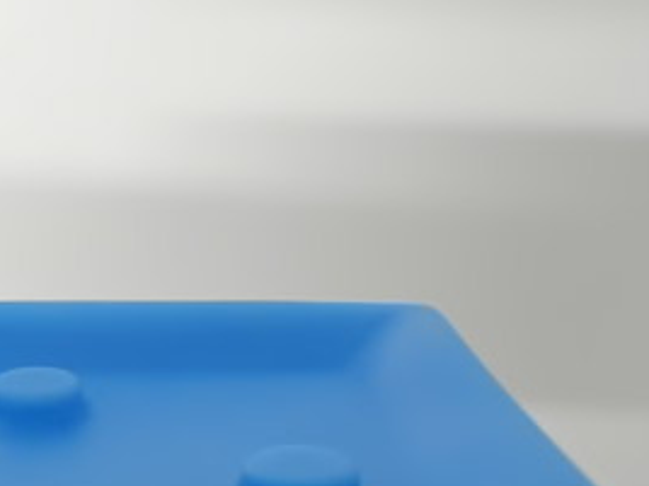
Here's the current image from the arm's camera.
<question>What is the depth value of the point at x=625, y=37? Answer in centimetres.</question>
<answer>Estimated at 24.8 cm.</answer>
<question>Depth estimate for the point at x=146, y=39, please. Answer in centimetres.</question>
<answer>Close to 23.8 cm.</answer>
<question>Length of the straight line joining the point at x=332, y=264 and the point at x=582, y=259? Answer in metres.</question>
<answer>The distance is about 0.050 m.</answer>
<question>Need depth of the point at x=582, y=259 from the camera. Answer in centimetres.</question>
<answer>That's 25.7 cm.</answer>
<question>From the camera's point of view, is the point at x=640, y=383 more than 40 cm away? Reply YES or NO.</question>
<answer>NO.</answer>
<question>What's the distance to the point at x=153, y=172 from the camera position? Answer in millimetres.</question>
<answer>It's about 244 mm away.</answer>
